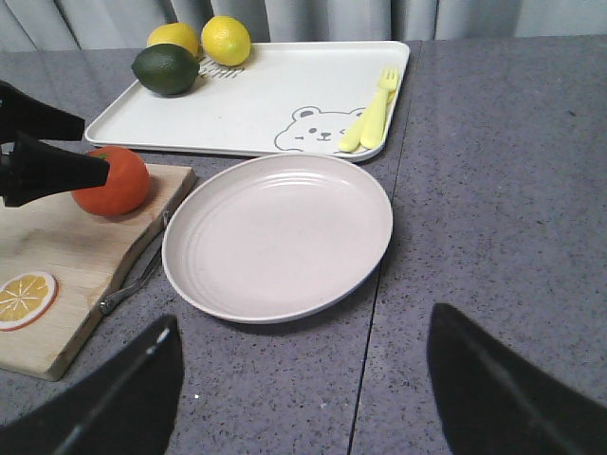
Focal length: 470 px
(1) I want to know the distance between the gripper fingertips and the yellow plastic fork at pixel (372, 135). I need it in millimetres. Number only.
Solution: 406
